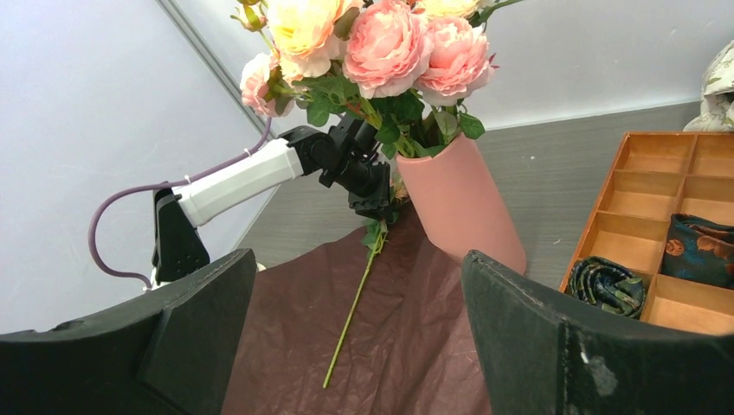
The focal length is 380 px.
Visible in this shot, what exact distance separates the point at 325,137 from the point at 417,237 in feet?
0.879

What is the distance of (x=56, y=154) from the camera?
767mm

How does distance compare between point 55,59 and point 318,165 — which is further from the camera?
point 55,59

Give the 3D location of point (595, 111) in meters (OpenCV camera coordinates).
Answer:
(0.449, -0.194, 0.716)

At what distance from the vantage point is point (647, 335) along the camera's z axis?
6.2 centimetres

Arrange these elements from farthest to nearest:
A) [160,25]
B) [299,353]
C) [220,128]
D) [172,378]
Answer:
[220,128], [160,25], [299,353], [172,378]

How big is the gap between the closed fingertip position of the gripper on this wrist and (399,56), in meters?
0.182

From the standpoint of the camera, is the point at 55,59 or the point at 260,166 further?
the point at 55,59

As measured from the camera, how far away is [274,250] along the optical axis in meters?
0.907

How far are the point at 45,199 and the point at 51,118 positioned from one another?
168 mm

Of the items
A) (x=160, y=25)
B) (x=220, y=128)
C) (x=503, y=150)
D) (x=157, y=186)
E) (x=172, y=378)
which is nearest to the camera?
(x=172, y=378)

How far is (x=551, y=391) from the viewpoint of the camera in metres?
0.080

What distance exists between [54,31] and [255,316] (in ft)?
2.364

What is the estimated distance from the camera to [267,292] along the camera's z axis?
0.782m

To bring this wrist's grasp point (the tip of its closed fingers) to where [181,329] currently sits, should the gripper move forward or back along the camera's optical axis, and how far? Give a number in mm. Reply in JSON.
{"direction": "back", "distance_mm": 59}

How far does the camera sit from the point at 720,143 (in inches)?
20.44

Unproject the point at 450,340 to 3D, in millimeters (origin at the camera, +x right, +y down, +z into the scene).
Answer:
(103, 149, 435)

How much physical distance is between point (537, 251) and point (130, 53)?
979 millimetres

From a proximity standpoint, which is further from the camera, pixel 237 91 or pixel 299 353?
pixel 237 91

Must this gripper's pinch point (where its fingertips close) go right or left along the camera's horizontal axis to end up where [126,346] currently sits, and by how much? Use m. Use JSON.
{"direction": "left", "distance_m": 0.041}

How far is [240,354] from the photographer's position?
0.710 meters

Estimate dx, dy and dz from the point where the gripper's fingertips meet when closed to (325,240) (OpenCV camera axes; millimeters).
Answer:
(-81, 46, 690)

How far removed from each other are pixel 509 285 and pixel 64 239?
0.948 meters

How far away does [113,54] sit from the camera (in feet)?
2.796

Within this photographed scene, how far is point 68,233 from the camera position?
784 millimetres

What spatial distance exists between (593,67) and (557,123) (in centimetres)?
11.5

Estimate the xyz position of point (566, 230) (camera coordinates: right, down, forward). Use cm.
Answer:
(31.6, 2.8, 57.7)
